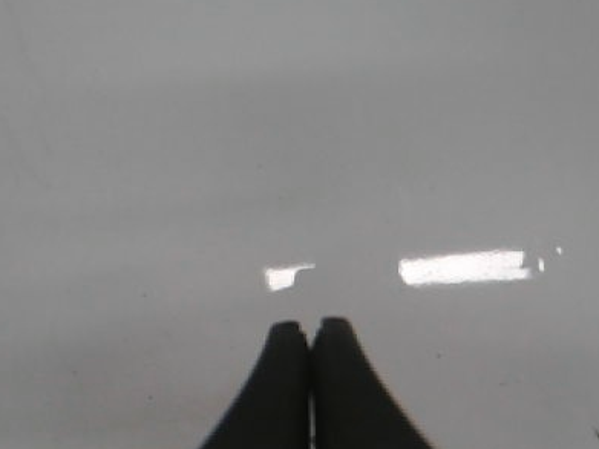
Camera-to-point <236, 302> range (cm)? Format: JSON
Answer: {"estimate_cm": 20.8}
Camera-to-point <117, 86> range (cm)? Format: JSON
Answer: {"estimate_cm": 20.9}
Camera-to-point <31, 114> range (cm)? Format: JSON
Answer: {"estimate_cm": 21.0}
